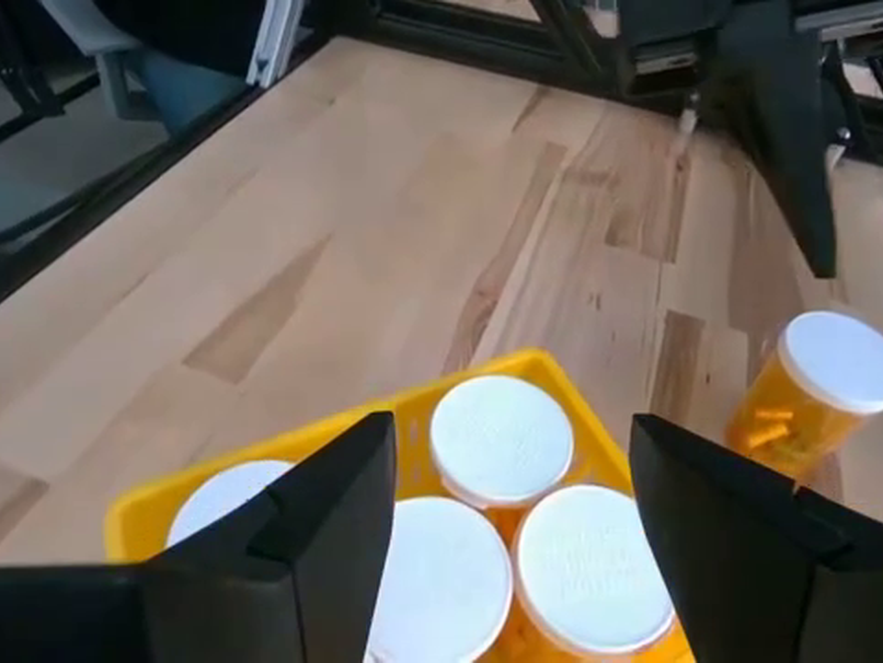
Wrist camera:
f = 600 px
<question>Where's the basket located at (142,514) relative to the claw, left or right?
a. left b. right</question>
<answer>a</answer>
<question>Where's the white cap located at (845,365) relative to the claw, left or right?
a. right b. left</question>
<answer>a</answer>
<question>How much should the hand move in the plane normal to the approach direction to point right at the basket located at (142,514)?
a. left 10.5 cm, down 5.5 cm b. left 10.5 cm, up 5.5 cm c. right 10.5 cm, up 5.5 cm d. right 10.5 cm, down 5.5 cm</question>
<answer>a</answer>
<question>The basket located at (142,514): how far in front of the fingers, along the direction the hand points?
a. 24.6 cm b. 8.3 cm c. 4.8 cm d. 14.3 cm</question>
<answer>c</answer>
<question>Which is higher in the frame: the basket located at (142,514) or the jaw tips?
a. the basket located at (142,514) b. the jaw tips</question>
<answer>b</answer>
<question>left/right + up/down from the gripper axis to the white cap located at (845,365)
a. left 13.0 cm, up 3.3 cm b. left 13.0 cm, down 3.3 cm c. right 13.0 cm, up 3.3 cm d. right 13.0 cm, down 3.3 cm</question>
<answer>d</answer>
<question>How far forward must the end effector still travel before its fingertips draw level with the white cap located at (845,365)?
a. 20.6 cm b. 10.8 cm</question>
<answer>b</answer>
